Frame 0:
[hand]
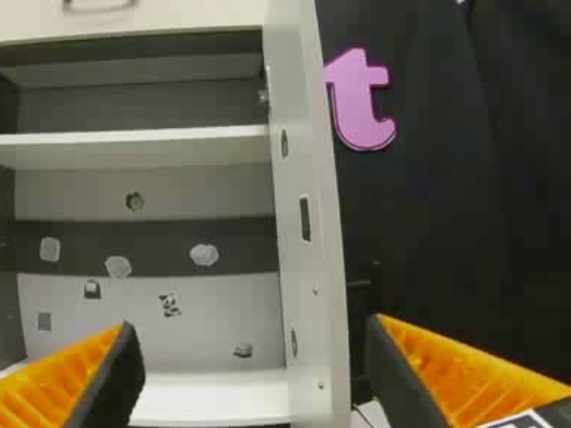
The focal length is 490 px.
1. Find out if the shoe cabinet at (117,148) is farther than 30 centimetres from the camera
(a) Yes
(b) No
a
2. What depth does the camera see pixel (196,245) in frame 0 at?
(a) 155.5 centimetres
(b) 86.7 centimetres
b
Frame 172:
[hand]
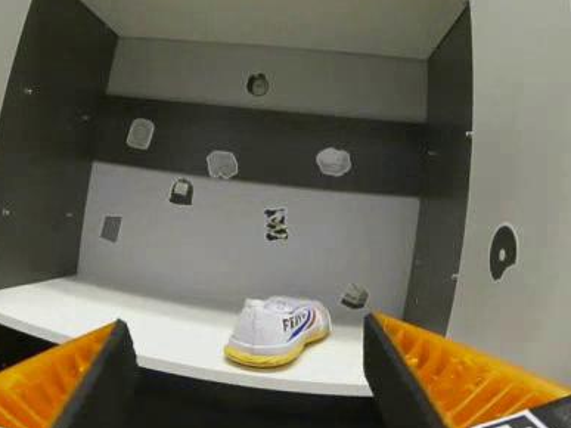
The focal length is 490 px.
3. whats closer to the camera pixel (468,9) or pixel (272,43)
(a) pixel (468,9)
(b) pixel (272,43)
a
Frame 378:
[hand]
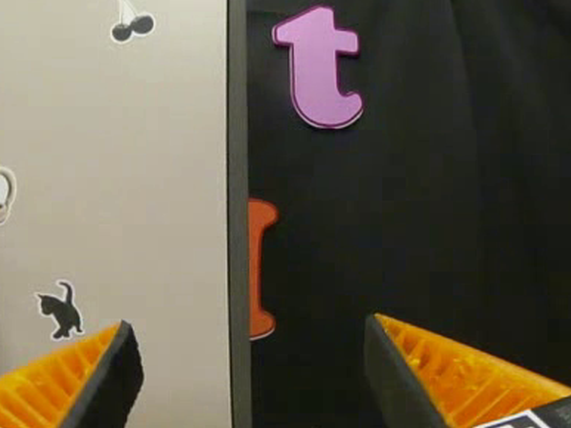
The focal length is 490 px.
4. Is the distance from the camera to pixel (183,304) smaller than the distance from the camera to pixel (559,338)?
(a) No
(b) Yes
b
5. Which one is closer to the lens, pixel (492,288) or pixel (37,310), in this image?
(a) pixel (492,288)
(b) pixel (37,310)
b
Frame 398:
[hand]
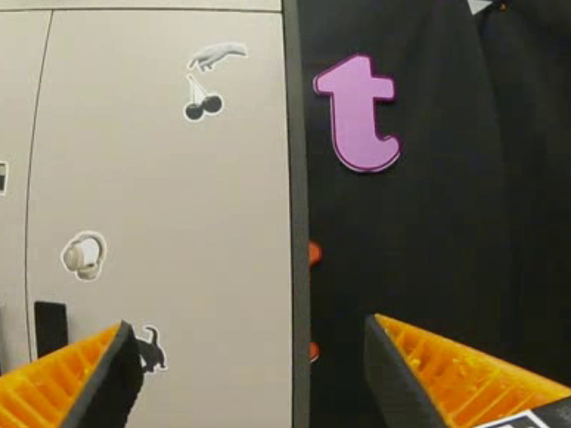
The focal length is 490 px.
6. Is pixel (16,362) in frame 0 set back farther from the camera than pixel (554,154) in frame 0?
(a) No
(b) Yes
a
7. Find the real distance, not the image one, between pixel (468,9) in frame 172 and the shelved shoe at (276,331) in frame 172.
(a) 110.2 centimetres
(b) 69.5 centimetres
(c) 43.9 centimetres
c
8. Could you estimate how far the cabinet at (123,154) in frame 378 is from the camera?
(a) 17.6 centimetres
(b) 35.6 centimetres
b
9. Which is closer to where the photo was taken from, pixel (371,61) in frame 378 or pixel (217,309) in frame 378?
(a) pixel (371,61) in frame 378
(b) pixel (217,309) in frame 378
b
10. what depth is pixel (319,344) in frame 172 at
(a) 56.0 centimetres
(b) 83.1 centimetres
a
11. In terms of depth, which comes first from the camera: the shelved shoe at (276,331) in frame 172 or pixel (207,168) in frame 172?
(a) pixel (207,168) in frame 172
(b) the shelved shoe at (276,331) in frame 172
b
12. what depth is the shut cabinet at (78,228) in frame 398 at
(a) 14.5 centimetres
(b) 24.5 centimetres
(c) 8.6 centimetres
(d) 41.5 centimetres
d
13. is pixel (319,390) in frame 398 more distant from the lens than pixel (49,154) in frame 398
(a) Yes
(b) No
a
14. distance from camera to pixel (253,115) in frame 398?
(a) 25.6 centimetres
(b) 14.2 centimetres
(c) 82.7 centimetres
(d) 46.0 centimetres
d
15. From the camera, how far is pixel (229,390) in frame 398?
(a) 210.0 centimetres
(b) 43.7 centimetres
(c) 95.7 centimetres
b
